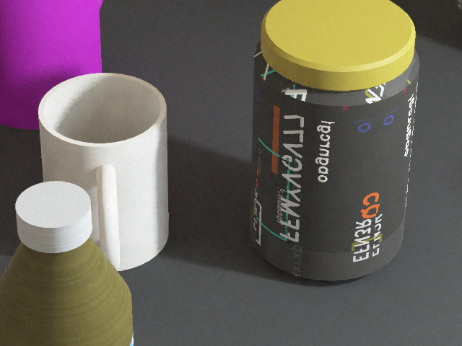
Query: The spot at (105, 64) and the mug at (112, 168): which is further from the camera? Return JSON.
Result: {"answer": "spot at (105, 64)"}
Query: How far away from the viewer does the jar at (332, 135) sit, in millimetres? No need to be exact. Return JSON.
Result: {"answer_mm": 818}
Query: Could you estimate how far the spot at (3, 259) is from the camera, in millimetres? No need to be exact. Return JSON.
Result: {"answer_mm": 897}
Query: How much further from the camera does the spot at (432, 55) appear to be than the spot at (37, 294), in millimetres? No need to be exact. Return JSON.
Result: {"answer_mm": 400}
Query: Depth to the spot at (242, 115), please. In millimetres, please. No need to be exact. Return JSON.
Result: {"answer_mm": 1006}
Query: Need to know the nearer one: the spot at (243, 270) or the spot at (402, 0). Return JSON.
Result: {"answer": "spot at (243, 270)"}
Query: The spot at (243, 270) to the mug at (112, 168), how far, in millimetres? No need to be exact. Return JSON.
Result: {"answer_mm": 100}
